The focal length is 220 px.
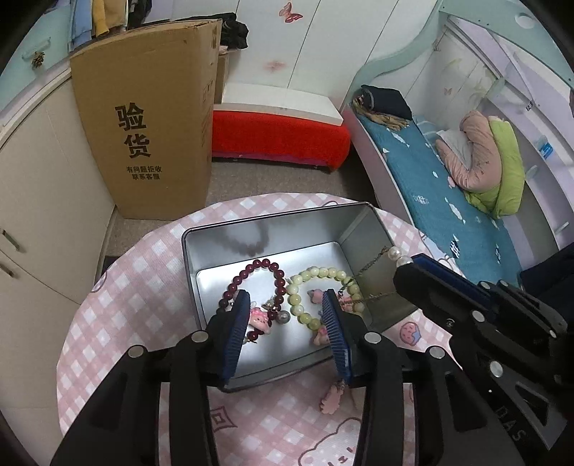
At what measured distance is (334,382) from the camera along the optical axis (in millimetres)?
156

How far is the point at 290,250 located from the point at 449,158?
4.720 ft

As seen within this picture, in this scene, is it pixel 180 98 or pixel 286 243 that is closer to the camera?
pixel 286 243

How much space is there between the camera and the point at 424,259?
0.105 m

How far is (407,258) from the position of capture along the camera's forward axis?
111 mm

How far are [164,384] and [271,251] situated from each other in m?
0.148

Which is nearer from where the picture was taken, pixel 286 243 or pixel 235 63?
pixel 286 243

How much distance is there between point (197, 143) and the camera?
2.166ft

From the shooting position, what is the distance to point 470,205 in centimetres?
99.0

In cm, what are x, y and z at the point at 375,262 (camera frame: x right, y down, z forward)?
(7.4, 1.9, 17.7)

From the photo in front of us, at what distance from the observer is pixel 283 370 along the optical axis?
114 mm

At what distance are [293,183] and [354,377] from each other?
126.4 centimetres

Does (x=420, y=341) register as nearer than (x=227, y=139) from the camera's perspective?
Yes

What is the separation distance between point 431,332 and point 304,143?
1.134 m

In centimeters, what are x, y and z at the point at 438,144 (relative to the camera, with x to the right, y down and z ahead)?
(100.0, -63.6, 112.6)

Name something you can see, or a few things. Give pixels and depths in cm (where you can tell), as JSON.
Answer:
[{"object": "round pink checked table", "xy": [126, 287], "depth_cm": 15.3}, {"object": "bed", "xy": [448, 194], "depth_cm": 94.7}, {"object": "pale green bead bracelet", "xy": [323, 273]}, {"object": "red bench", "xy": [280, 136], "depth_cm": 107.7}, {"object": "silver metal tin", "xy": [251, 237], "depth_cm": 15.7}, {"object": "dark red bead bracelet", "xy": [249, 269]}]

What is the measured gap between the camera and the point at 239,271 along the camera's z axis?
0.615 ft

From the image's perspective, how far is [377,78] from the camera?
106.1cm
